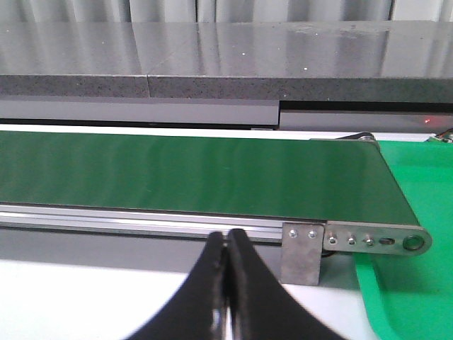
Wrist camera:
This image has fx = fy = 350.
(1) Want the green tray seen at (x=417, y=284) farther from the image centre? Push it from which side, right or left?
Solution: left
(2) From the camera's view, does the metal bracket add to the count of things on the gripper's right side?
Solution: yes
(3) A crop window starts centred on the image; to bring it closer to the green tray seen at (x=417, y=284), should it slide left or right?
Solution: right
